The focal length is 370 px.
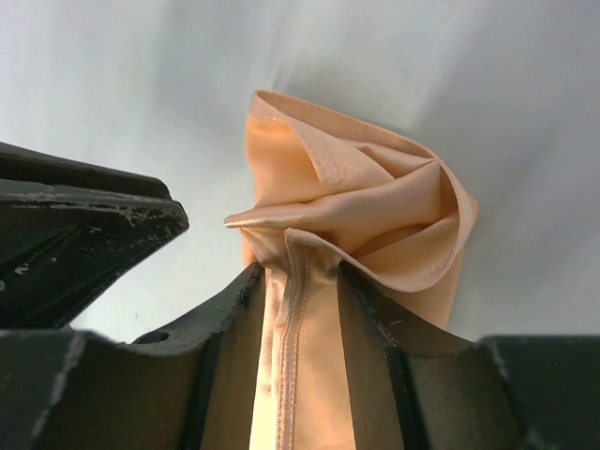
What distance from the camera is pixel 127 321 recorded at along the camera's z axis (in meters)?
0.278

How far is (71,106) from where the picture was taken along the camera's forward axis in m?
0.258

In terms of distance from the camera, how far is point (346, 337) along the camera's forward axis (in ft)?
0.390

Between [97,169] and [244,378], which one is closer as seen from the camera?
[244,378]

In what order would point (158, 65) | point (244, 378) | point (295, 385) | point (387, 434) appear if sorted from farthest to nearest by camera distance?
1. point (158, 65)
2. point (295, 385)
3. point (244, 378)
4. point (387, 434)

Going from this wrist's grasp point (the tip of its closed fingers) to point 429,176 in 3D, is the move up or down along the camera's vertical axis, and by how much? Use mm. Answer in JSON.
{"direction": "up", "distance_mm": 33}

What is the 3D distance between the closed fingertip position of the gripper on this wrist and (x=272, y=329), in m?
0.032

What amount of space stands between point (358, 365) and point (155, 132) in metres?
0.183

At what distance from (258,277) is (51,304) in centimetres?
7.0

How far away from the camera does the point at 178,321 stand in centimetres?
8.8

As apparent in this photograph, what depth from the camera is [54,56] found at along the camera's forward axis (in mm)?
258

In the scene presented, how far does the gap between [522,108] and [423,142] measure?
33mm

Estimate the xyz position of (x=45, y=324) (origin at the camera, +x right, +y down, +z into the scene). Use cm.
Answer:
(-8.8, 3.5, 12.3)

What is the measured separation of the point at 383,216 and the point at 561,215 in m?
0.056

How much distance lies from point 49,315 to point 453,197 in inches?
5.71

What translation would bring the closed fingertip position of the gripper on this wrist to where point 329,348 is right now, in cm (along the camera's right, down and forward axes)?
(1.2, 3.5, 0.1)

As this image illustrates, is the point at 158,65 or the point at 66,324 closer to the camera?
the point at 66,324

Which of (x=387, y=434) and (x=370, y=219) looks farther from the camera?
(x=370, y=219)

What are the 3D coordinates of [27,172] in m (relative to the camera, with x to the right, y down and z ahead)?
(-0.092, -0.016, 0.122)

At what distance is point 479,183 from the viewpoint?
129mm

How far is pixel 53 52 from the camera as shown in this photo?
258 millimetres

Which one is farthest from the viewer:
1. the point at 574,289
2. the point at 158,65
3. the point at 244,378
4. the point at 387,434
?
the point at 158,65

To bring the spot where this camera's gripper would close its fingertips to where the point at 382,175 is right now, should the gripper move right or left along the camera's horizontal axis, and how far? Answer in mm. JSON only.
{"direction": "right", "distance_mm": 29}

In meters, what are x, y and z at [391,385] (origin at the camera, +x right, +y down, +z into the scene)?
(0.014, 0.026, 0.058)

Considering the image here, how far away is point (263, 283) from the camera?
0.136 meters

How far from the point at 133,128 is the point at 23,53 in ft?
0.462

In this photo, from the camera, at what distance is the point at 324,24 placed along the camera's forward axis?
14.8cm
